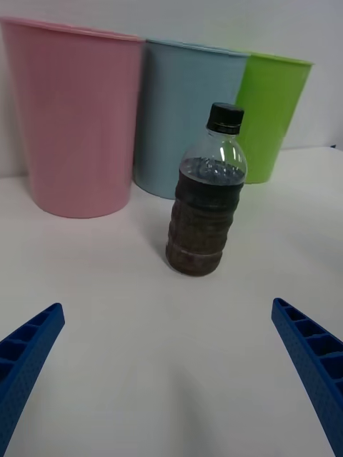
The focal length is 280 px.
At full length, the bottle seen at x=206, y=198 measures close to 18.1 centimetres.
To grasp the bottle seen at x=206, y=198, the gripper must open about 6.3 centimetres.
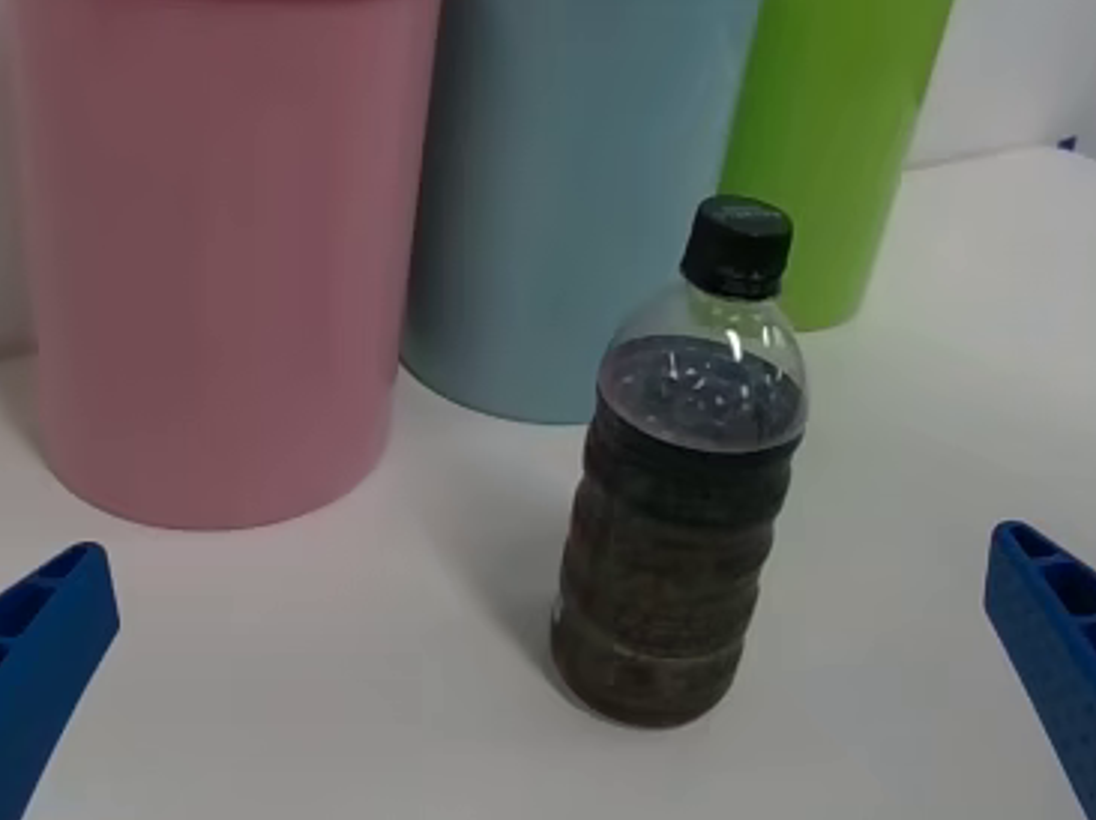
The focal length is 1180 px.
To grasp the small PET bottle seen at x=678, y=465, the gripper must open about 6.7 centimetres.
